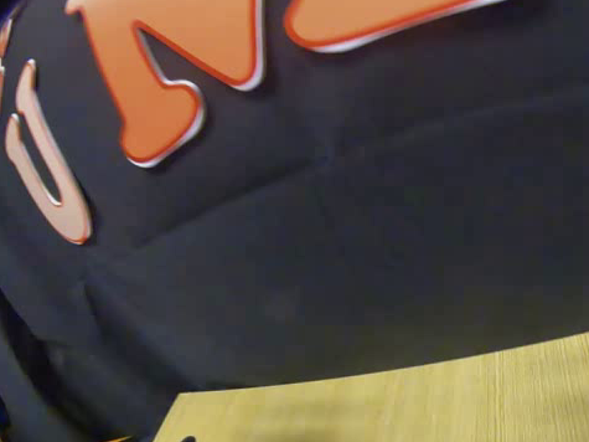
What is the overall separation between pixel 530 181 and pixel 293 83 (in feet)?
0.602

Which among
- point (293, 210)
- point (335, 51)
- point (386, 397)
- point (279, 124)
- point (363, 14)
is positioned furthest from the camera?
point (386, 397)

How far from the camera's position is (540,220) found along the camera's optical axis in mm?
257

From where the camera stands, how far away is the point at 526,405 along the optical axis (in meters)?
0.294

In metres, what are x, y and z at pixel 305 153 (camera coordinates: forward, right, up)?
(0.295, 0.005, 0.056)

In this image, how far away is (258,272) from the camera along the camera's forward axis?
1.332ft

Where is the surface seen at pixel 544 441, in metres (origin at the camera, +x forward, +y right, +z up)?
(0.246, 0.201, -0.221)

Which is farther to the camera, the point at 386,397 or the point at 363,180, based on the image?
the point at 386,397

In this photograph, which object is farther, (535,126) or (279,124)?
(279,124)

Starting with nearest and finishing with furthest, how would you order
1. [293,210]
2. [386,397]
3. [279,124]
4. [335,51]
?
[335,51] < [279,124] < [293,210] < [386,397]

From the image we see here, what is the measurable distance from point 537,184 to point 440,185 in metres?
0.070

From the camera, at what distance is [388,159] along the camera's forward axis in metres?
0.273

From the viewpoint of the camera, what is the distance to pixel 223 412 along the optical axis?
0.602 m

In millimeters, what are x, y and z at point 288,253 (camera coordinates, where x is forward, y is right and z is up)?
(374, -6, -34)

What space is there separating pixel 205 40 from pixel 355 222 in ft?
0.685

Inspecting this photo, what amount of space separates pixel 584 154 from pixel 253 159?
24.3 cm

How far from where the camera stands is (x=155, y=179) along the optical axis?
36.9 centimetres

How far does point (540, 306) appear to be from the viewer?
31.4cm

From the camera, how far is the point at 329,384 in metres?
0.512

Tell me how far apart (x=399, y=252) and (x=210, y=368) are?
43.4cm

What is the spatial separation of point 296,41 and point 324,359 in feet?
1.341

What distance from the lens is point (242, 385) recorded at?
0.621 meters

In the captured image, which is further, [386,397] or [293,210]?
[386,397]
